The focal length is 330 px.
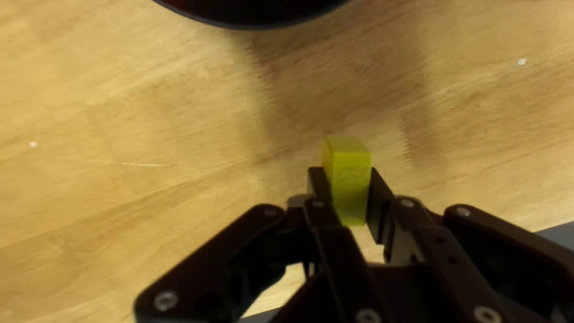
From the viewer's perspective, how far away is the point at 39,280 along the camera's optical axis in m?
0.29

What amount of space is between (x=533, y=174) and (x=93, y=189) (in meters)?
0.34

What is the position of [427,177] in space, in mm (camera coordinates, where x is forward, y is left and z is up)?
(256, -108, -11)

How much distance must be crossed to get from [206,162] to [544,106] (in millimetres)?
249

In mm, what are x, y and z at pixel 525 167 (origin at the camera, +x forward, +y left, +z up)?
(254, -183, -3)

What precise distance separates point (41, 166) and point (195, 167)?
11.5cm

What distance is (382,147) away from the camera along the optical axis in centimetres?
24.6

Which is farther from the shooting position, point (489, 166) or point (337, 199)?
point (489, 166)

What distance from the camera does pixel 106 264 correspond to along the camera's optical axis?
0.28m

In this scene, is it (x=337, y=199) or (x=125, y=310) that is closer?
(x=337, y=199)

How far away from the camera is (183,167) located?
0.820 ft

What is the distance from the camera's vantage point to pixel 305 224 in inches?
4.62

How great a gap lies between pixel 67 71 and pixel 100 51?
0.03 metres

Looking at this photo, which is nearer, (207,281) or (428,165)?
(207,281)

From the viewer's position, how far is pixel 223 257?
9.5 cm

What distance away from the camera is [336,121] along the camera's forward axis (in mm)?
237

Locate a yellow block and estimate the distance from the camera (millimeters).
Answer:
(350, 182), 152 millimeters

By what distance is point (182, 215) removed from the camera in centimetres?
26.6
